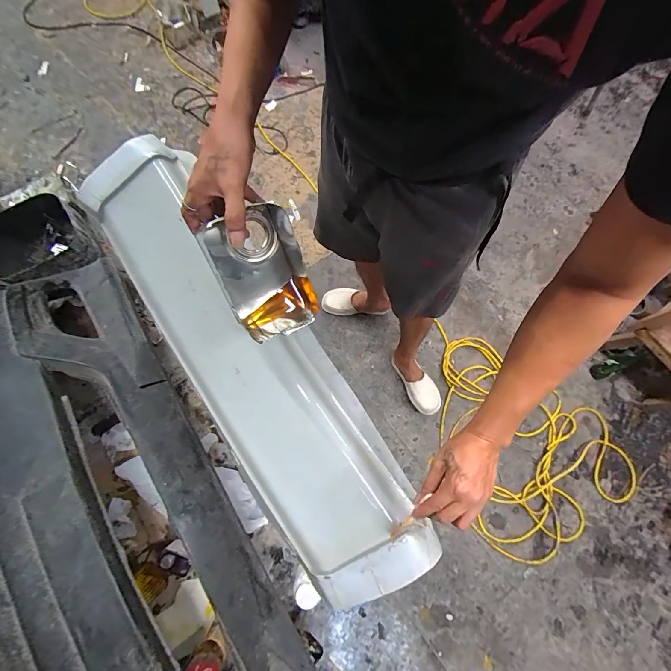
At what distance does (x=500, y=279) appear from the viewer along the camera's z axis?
1.37 meters

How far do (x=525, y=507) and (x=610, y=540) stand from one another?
1.001ft

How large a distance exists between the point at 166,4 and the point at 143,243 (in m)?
1.73

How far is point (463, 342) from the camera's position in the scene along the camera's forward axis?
132.6cm

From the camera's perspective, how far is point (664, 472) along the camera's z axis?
123.3 centimetres

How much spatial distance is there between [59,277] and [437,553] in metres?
1.36

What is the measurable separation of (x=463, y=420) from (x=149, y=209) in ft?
4.02

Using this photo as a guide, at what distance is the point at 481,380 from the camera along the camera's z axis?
129.5 centimetres

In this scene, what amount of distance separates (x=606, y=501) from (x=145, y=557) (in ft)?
5.36

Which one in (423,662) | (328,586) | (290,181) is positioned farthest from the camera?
(290,181)

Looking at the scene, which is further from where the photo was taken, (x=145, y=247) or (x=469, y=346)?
(x=469, y=346)

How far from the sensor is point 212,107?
1.60 m

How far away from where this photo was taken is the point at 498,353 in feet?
4.32

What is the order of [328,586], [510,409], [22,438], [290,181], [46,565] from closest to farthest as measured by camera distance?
[510,409] → [328,586] → [46,565] → [22,438] → [290,181]

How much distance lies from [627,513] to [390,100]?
157.9 cm

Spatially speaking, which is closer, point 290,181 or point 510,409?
point 510,409

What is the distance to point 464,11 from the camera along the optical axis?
0.716 feet

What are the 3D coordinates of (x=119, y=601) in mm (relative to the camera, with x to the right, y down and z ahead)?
(-460, 565, 707)

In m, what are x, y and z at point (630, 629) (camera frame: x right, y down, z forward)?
(0.994, 0.990, 1.120)

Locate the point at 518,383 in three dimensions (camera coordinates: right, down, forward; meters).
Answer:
(0.226, 0.059, 0.411)

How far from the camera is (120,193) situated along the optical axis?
684 mm

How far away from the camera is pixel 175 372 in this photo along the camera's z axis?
1.29 meters

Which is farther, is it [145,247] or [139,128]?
[139,128]
